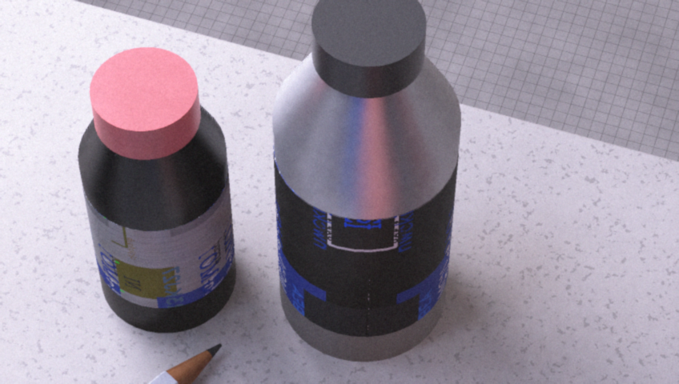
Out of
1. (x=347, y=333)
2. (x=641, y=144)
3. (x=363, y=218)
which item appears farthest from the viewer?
(x=641, y=144)

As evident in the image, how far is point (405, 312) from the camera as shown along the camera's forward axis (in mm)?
549

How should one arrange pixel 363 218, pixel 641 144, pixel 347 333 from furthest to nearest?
1. pixel 641 144
2. pixel 347 333
3. pixel 363 218

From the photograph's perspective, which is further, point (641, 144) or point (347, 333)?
point (641, 144)

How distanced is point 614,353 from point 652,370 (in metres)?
0.013

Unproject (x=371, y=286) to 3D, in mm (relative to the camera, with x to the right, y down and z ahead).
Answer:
(9, 27, 531)

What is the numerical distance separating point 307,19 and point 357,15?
1029 millimetres

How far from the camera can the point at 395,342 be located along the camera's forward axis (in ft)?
1.840

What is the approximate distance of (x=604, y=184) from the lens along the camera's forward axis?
60.6 centimetres

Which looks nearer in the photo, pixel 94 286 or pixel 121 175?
pixel 121 175

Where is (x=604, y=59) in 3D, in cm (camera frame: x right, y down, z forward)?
(21.4, -10.7, 147.8)

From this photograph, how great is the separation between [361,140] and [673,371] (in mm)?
142

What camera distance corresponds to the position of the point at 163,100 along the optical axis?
0.506 metres

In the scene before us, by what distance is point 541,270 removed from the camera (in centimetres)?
58.6

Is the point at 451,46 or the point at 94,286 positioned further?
the point at 451,46

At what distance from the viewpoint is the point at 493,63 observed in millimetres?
1475

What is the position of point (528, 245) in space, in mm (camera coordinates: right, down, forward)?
(61, 17, 592)

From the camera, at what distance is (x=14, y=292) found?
1.907 ft

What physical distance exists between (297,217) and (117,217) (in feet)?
0.171

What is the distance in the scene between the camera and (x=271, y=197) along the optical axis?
23.74 inches

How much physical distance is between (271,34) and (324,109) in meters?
1.012

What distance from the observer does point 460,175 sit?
1.996 ft
